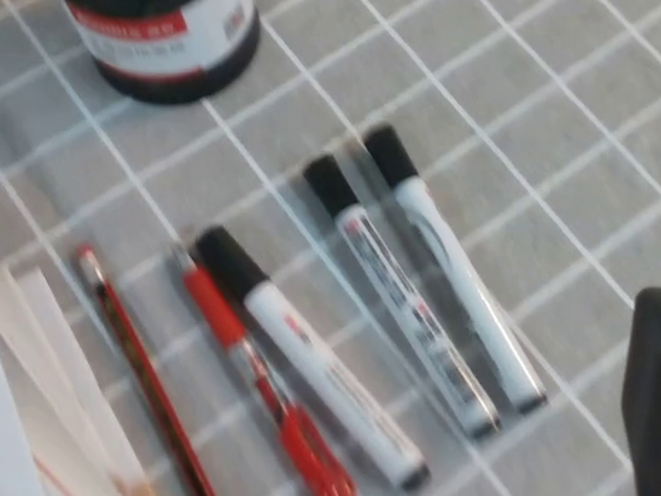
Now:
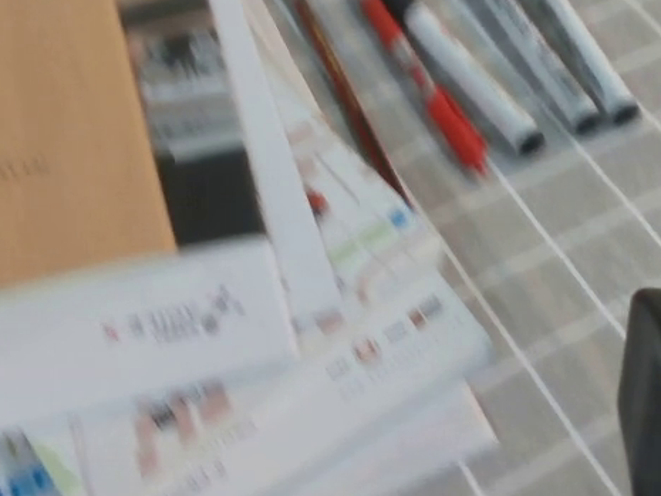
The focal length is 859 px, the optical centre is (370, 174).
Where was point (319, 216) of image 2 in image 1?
out of view
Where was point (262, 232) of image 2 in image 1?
out of view
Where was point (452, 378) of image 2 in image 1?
out of view
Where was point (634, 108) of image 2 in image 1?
[542, 398]
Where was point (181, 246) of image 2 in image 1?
out of view
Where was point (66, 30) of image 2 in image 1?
out of view
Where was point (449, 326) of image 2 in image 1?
out of view
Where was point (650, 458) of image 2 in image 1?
on the gripper
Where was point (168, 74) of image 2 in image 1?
out of view
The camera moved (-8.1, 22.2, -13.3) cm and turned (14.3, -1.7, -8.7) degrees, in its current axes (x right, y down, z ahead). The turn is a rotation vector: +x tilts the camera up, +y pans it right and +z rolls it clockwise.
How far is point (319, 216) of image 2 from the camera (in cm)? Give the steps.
In image 1: out of view, so can't triangulate
Depth by eye ≈ 37.5 cm
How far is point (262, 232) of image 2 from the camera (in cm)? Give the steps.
In image 1: out of view, so can't triangulate
Depth by eye ≈ 36.4 cm
